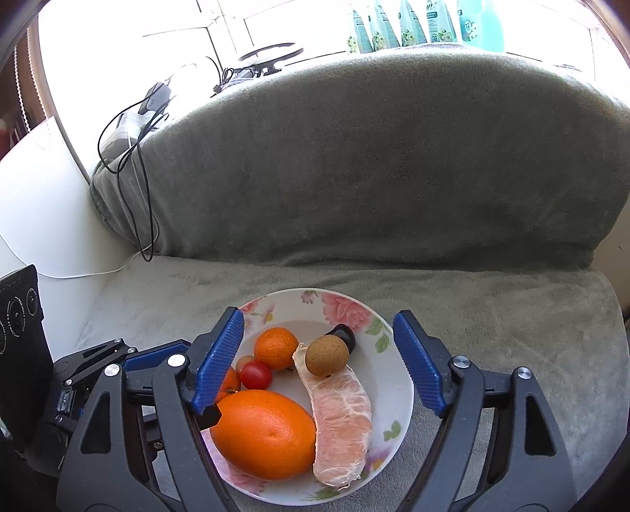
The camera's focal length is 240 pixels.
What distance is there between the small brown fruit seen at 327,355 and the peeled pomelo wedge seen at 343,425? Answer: 5 centimeters
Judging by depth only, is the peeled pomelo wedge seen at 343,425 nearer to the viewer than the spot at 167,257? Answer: yep
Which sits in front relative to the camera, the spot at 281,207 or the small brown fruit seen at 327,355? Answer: the small brown fruit seen at 327,355
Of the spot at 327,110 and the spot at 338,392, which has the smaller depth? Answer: the spot at 338,392
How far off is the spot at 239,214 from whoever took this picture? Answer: 27 centimeters
